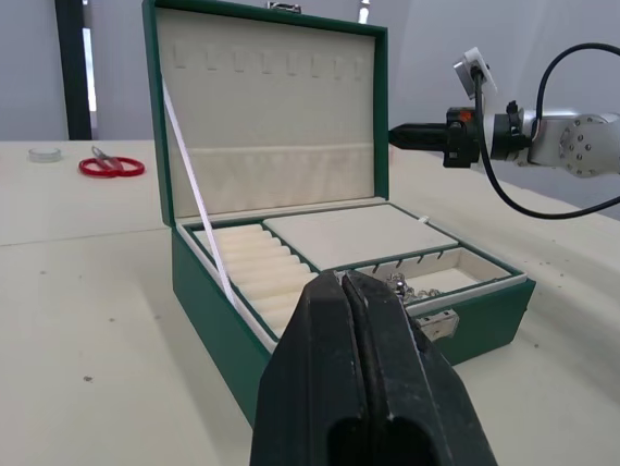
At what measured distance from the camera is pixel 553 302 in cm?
41.2

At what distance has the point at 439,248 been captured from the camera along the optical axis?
0.352 metres

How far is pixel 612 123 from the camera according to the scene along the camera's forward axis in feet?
1.196

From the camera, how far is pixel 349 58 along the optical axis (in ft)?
1.351

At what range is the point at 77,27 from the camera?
111.1 centimetres

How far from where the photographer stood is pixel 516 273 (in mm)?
321

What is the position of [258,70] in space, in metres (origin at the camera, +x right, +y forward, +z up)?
(-0.044, 0.364, 0.137)

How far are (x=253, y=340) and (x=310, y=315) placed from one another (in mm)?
157

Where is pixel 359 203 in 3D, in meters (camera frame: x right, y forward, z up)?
(0.048, 0.418, 0.029)

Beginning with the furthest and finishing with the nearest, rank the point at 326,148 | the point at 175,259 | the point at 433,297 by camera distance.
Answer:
1. the point at 326,148
2. the point at 175,259
3. the point at 433,297

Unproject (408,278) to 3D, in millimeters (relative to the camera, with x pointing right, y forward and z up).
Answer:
(77, 335, -35)

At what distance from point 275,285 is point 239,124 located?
16.0 cm

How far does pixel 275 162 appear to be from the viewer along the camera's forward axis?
388 millimetres

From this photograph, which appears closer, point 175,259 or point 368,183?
point 175,259

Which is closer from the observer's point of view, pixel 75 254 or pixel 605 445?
pixel 605 445

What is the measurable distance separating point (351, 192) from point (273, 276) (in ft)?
0.593

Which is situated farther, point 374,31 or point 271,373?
point 374,31

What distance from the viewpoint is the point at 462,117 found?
0.440 meters

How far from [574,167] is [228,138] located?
12.41 inches

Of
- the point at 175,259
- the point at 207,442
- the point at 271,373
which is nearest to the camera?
the point at 271,373

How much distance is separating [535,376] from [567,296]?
157 millimetres

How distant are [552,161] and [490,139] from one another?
0.061 m

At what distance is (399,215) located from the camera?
406 mm
